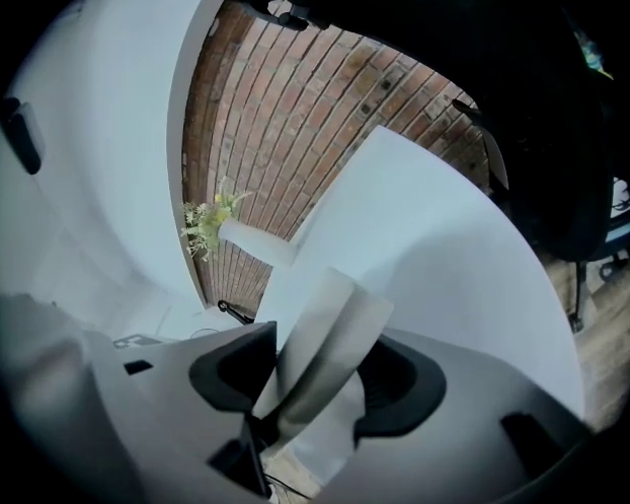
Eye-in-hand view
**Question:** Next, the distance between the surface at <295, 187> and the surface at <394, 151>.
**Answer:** 524 mm

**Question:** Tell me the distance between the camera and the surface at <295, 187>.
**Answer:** 660 mm

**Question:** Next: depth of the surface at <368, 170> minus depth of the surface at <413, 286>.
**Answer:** 166 mm

